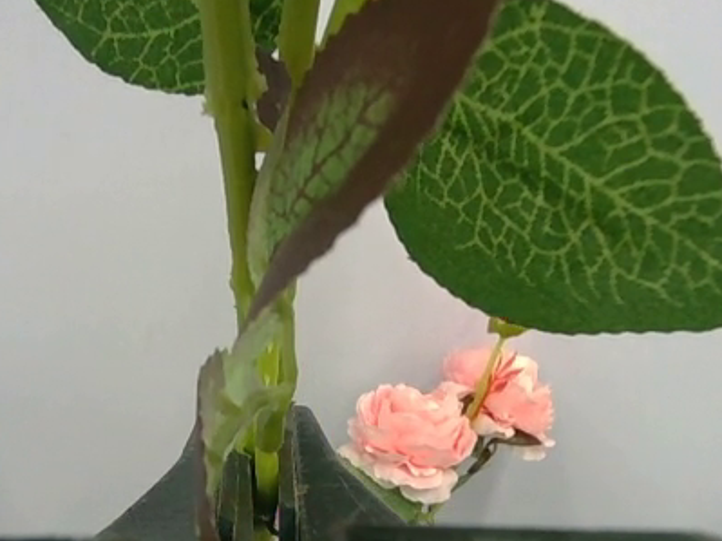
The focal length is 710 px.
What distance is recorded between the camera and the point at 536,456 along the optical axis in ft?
1.33

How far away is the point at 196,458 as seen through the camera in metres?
0.10

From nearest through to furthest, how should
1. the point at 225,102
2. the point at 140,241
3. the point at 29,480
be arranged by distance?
1. the point at 225,102
2. the point at 140,241
3. the point at 29,480

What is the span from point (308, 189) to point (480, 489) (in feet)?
1.52

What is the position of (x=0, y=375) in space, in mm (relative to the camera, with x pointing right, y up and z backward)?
(-261, -75, -485)

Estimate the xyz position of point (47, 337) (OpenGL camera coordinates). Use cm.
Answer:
(-22.0, -4.6, -47.7)

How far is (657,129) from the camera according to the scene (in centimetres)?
9.3

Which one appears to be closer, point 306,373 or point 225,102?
point 225,102

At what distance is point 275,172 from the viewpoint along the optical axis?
7.9 centimetres

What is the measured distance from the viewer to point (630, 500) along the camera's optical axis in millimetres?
496

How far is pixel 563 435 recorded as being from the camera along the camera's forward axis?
1.599 ft

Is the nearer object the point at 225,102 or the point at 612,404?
the point at 225,102

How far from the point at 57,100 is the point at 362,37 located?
0.42 m

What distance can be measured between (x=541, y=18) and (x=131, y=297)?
1.363 ft

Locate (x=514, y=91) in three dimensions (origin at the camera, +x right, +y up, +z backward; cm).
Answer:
(2.0, 2.3, -9.9)

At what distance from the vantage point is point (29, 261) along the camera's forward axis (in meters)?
0.46

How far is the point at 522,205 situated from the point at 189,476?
0.196 feet

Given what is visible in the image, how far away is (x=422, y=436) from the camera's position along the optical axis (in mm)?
366

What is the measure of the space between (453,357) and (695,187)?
1.099ft

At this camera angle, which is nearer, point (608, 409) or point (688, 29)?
point (688, 29)

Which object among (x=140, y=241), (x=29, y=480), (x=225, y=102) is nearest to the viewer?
(x=225, y=102)

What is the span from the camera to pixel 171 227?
0.46m

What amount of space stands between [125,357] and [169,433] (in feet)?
0.21
